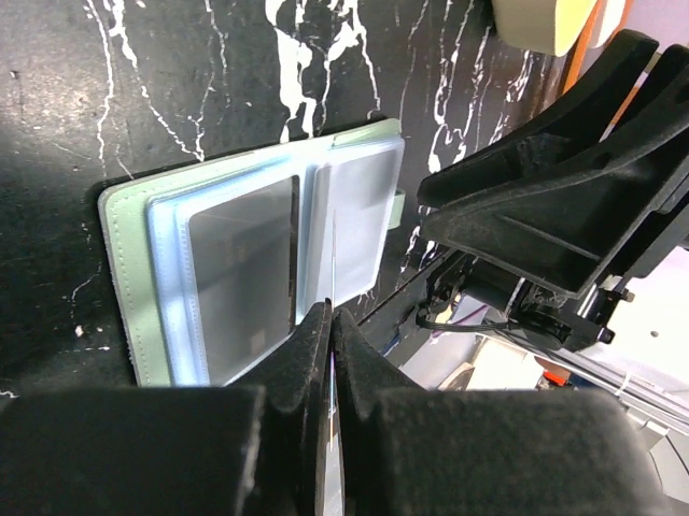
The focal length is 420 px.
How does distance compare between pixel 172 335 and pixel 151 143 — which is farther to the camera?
pixel 172 335

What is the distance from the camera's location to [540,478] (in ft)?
0.10

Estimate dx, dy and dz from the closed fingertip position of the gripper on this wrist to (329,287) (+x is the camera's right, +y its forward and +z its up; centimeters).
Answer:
(-0.2, 7.5, 0.5)

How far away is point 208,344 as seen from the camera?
167mm

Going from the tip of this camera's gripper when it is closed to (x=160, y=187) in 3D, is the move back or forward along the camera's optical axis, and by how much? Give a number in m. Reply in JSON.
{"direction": "back", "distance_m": 0.020}

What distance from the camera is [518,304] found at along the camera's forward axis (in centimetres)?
43.1

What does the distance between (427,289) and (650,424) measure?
585 mm

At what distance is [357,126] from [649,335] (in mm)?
360

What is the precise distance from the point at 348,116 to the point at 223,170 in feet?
0.25

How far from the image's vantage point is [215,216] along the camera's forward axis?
144 mm

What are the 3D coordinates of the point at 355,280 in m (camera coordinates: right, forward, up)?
(0.011, 0.241, -0.011)

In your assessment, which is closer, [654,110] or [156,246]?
[156,246]

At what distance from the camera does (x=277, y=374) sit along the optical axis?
8.6 cm

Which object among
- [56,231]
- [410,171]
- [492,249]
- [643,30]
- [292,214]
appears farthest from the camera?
[643,30]

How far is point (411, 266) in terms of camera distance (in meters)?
0.35

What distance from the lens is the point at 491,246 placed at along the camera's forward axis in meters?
0.20

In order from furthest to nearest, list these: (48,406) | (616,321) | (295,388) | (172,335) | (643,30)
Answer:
(643,30), (616,321), (172,335), (295,388), (48,406)

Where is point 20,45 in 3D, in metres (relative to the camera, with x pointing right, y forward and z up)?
(-0.069, 0.091, 0.047)

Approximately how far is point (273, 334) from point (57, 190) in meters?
0.12

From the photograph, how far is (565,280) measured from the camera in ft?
0.65

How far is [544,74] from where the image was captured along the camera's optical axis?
1.382 feet

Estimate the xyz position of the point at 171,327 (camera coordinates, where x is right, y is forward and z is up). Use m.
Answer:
(-0.059, 0.151, -0.024)

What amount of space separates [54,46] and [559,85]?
1.610 feet

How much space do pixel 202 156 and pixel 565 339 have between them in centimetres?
38.4

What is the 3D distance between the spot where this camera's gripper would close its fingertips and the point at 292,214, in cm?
5.0

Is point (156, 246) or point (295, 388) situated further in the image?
point (156, 246)

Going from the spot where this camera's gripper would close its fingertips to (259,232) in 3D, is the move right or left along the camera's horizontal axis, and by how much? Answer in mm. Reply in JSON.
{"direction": "left", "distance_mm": 28}
